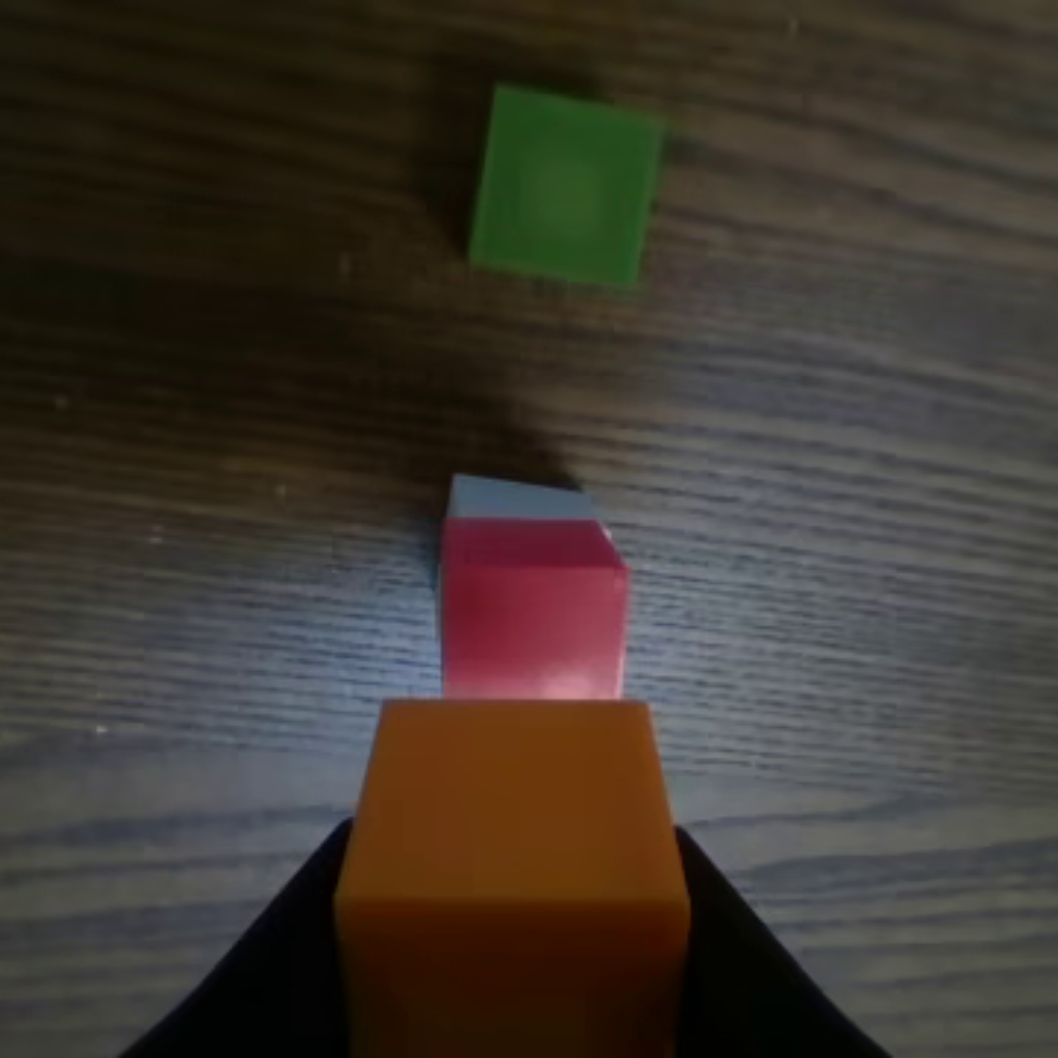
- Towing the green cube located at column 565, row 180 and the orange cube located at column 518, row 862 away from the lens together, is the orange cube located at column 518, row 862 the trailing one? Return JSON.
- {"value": "yes"}
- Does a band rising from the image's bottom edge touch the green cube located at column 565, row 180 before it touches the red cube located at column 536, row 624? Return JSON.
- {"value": "no"}
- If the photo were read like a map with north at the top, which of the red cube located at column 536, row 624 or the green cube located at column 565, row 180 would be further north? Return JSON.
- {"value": "the green cube"}
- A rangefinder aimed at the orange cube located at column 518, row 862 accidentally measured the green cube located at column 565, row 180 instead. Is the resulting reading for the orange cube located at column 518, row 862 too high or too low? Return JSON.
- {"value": "too high"}
